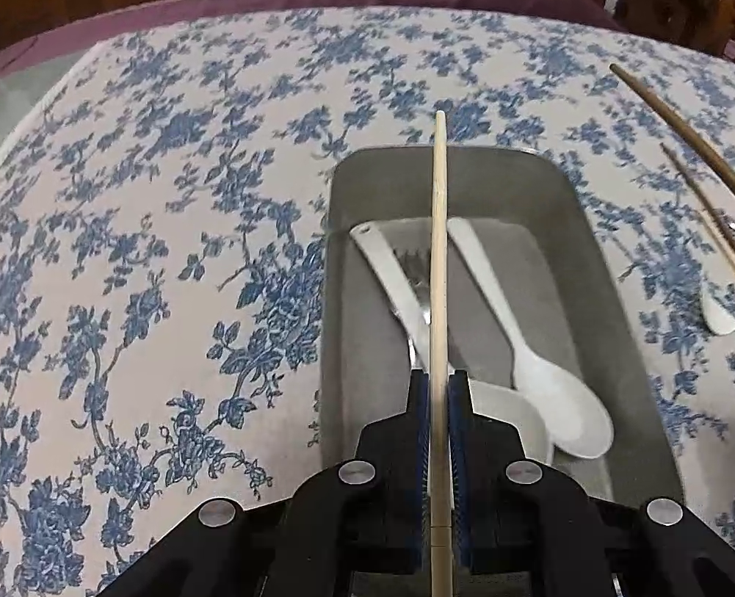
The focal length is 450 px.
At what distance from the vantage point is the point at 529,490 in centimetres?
7.2

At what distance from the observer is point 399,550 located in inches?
2.68

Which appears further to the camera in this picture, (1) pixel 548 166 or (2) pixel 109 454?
(1) pixel 548 166

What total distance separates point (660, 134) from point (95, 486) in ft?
1.62

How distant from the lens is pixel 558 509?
0.07 m

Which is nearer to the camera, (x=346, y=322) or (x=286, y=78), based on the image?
(x=346, y=322)

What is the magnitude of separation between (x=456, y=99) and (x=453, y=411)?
32.4 cm

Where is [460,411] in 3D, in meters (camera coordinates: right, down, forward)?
(0.020, 0.026, 0.098)

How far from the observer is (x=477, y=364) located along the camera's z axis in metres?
0.21

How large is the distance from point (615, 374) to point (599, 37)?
51.9 centimetres

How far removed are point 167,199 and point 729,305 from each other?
38.4cm

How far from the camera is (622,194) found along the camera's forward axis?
0.28m

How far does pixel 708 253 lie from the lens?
0.810 ft

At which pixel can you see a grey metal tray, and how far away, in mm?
(587, 243), 194 mm

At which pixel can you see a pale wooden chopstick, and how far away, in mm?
(438, 243), 159 mm

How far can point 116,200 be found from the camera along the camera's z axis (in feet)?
0.95

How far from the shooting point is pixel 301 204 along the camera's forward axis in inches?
10.97

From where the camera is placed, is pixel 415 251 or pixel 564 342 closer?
pixel 564 342

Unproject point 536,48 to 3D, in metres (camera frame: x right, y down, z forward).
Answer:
(0.183, -0.283, 0.427)
